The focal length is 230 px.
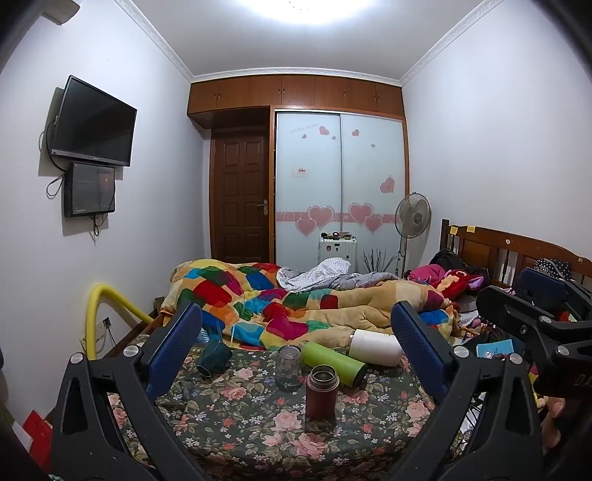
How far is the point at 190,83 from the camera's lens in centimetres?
209.8

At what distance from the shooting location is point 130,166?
1.332 meters

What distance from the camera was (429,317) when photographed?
0.806 meters

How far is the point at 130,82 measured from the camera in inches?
42.09

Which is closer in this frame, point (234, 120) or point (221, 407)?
point (221, 407)

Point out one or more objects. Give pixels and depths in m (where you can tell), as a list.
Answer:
- clear glass jar (289, 367)
- green cup (334, 363)
- yellow tube (91, 320)
- patchwork quilt (296, 303): 1.043 m
- floral-cloth table (237, 426): 0.326 m
- maroon flask (321, 391): 0.326 m

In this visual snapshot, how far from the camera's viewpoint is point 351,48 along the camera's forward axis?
1608mm

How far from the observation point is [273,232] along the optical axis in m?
2.443

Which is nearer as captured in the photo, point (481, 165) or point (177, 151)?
point (481, 165)

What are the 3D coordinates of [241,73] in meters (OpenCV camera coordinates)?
(-0.648, -1.931, 2.100)

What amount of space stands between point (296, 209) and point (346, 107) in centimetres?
131.5

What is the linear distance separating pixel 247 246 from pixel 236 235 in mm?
210

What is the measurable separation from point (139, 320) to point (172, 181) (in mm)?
1411

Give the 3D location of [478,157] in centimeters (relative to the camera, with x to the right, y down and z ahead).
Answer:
(130.7, -57.8, 117.1)

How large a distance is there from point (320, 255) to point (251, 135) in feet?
6.321

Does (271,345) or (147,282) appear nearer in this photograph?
(271,345)

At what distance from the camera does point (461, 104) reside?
1214 millimetres

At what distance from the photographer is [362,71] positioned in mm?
2061
